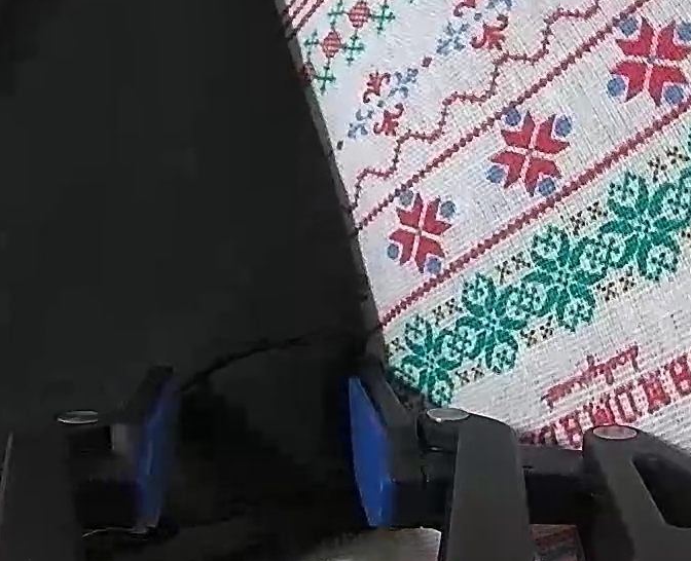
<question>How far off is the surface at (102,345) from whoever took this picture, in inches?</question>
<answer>around 8.0 inches</answer>
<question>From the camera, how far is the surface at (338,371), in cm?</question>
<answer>around 14.5 centimetres</answer>
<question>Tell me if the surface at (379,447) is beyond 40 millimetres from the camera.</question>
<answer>yes</answer>
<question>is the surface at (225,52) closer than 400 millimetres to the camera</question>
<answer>yes</answer>
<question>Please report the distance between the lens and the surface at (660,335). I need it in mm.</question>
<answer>around 112 millimetres</answer>
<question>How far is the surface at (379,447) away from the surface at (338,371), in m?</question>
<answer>around 0.042 metres</answer>
